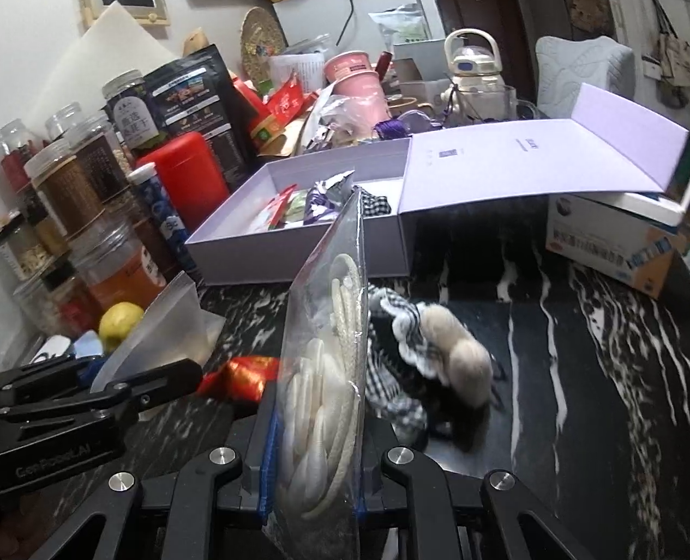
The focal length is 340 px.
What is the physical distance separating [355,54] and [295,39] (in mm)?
649

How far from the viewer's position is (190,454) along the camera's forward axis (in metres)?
0.189

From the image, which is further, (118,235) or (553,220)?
(118,235)

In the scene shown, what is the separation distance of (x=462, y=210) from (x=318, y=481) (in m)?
0.329

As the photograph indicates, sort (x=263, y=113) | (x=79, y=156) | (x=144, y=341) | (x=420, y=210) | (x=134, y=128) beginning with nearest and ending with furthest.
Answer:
(x=144, y=341), (x=420, y=210), (x=79, y=156), (x=134, y=128), (x=263, y=113)

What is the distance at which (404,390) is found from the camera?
165 millimetres

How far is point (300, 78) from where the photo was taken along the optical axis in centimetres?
56.6

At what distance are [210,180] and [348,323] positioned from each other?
0.371m

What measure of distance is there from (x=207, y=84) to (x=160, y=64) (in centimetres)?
25.9

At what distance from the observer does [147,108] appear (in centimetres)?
32.7

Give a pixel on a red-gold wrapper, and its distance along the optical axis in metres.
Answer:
(247, 375), 0.193 metres

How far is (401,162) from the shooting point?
43.4 cm

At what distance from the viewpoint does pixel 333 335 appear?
94 mm

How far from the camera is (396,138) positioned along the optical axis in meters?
0.416

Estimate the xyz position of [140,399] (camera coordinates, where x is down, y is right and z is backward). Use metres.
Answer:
(0.054, -0.092, -0.125)

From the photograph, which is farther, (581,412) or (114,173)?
(114,173)

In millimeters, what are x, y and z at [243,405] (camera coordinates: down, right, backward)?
(87, -70, -213)

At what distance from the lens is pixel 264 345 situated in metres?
0.257
